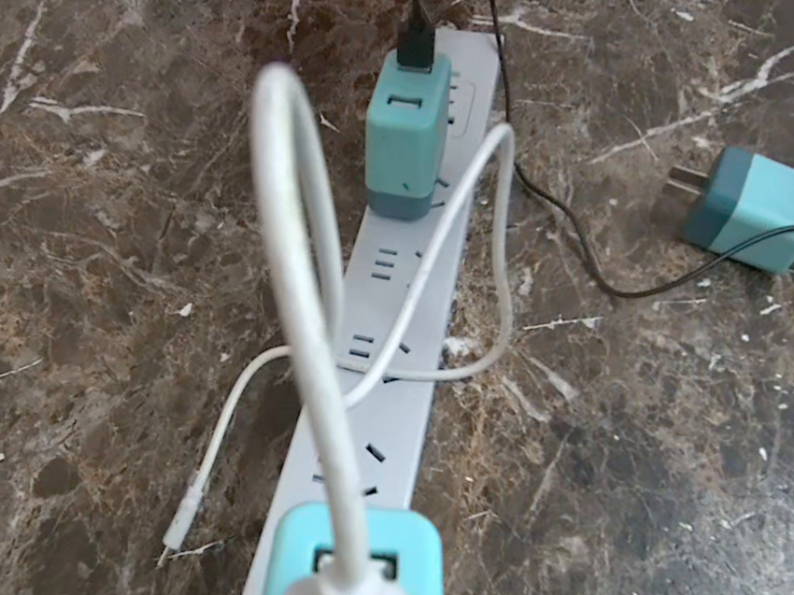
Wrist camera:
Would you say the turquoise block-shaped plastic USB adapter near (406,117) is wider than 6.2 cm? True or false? false
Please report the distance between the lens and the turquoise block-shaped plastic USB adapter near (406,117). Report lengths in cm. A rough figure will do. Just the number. 22
